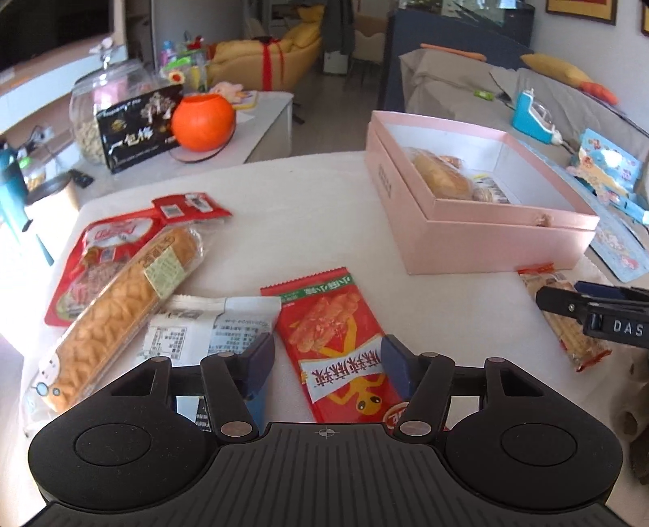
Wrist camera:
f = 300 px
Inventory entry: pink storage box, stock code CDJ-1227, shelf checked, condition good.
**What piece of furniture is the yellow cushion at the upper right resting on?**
The yellow cushion is on the grey sofa.

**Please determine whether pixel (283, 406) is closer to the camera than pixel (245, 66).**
Yep

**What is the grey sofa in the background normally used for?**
Sitting or lounging

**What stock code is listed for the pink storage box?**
CDJ-1227

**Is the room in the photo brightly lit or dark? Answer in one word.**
Bright

